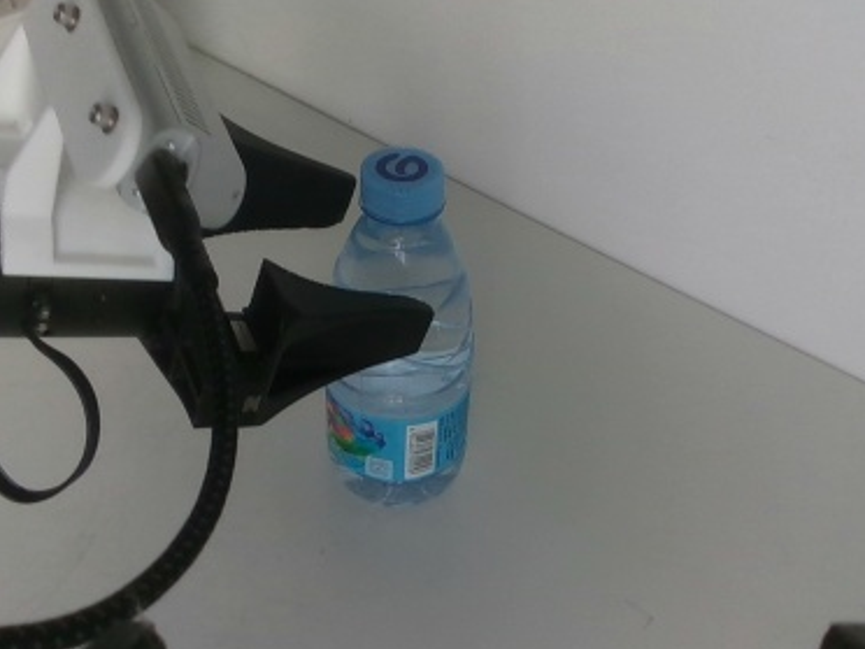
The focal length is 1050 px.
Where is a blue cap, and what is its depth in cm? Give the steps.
Location: (403, 177)
Edges: (361, 187), (445, 187)
Span in the image = 445 − 361 = 84 px
Physical span ≈ 3.1 cm
Distance from the camera = focal length × physical span / span in the image = 1050 × 3.1 / 84 = 38.8 cm
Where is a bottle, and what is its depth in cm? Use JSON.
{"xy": [398, 403], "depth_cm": 44.0}
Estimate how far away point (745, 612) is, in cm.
46.1
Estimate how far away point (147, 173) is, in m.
0.250
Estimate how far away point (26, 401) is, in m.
0.530
